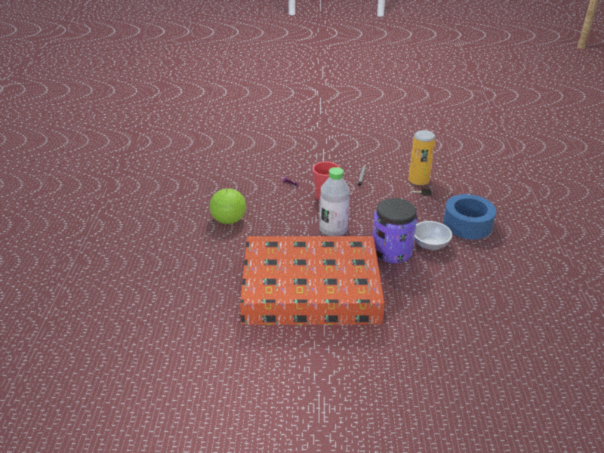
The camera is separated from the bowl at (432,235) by 1.41 m.
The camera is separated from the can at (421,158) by 1.54 m.
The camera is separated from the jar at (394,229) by 1.28 m.
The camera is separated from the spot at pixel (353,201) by 1.53 m.
